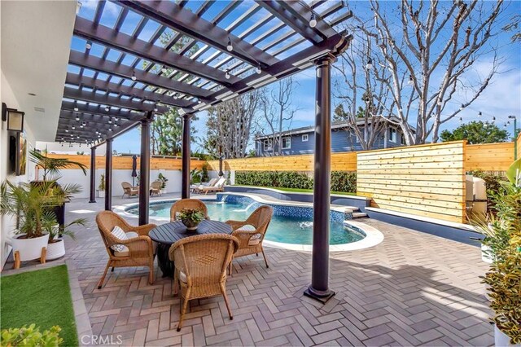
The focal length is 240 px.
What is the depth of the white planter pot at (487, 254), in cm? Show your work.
Opposite edges: (485, 244), (487, 263)
True size ≈ 30.3 cm
Size in the image = √((487 − 485)² + (263 − 244)²) = 19 px
Depth = focal length × true size ÷ size in the image = 240 × 30.3 ÷ 19 = 382.7 cm
